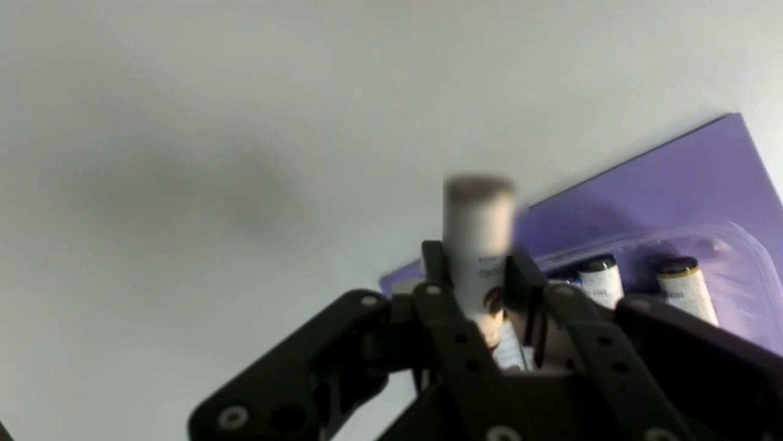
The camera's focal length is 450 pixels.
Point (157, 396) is 0.000 m above the table.
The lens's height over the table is 0.318 m.
